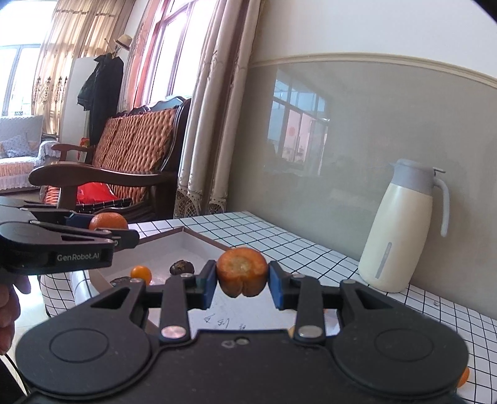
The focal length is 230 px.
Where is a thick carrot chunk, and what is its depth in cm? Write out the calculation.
Position in the image: (242, 270)
Edges: (242, 246), (242, 294)
Span in the image = 294 - 246 = 48 px
Physical span: about 3.0 cm
Depth = focal length * physical span / span in the image = 230 * 3.0 / 48 = 14.4 cm
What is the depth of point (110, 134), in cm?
167.5
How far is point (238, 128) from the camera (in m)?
0.838
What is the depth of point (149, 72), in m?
1.719
